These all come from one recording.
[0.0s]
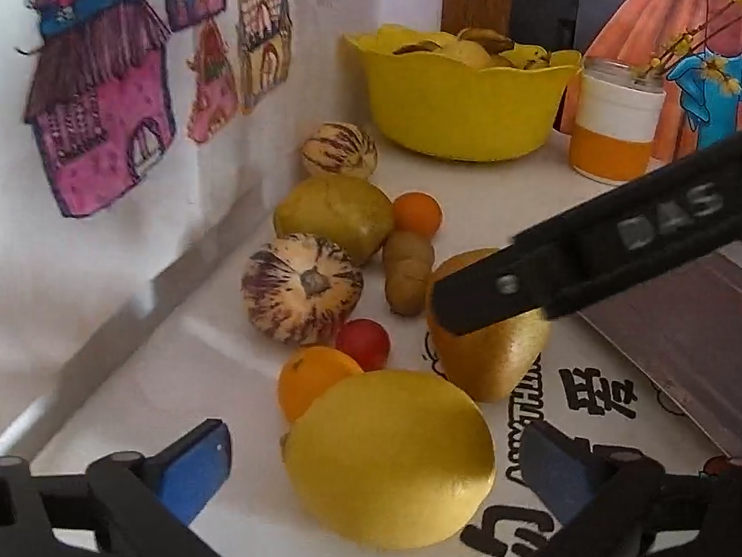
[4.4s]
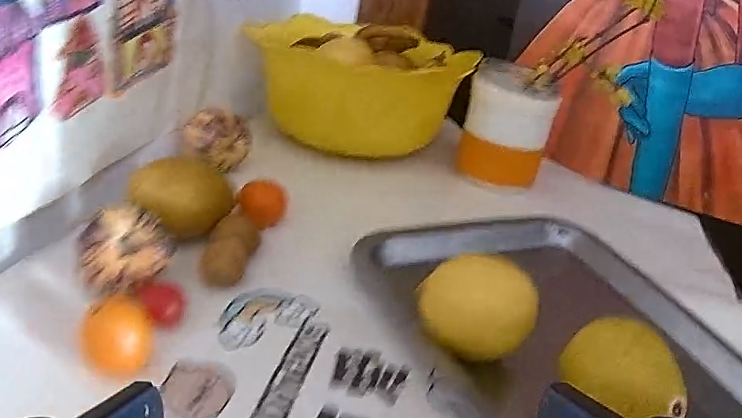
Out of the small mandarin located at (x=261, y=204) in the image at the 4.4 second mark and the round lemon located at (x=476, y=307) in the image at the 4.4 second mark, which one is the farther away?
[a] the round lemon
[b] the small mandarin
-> b
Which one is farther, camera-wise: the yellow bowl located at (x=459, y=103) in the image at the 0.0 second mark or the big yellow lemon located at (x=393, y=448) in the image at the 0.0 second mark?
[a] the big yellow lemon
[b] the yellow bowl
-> b
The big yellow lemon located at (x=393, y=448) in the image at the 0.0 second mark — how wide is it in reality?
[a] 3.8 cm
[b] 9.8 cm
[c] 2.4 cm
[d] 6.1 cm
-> d
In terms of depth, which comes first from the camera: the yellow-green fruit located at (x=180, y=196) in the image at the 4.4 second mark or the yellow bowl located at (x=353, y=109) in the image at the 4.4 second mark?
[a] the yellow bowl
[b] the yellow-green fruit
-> b
